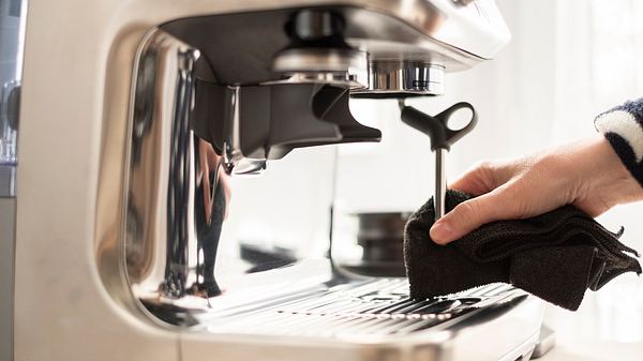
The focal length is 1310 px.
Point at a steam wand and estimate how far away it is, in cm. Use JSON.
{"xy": [438, 140], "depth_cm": 99.6}
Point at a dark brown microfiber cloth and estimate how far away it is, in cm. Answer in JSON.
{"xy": [516, 255], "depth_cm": 93.0}
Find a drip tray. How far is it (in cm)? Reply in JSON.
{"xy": [371, 311], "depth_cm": 91.2}
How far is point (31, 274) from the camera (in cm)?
88.2
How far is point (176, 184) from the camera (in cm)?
90.0
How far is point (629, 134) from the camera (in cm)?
93.5
